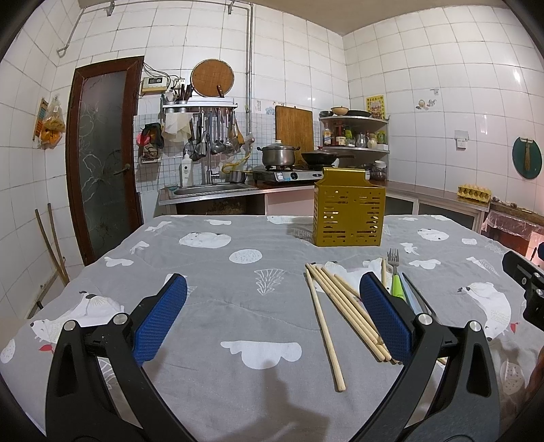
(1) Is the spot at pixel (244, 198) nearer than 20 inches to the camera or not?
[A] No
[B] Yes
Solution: [A] No
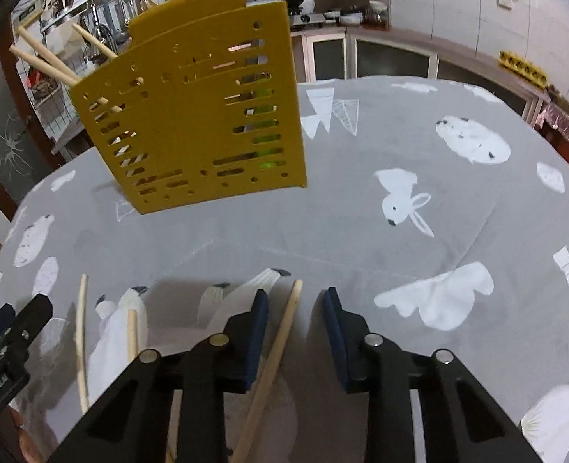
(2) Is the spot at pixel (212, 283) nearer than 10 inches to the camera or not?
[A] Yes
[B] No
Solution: [A] Yes
